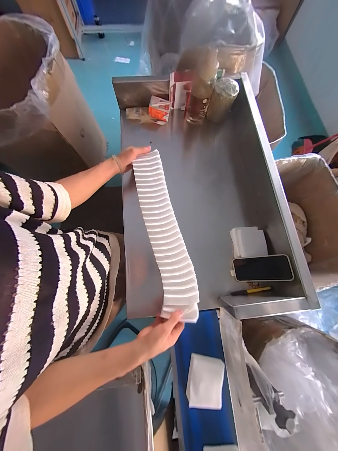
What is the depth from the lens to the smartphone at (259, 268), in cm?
44.7
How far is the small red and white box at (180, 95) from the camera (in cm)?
57.1
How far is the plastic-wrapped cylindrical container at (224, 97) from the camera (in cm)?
57.3
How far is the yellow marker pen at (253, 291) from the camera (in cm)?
46.6
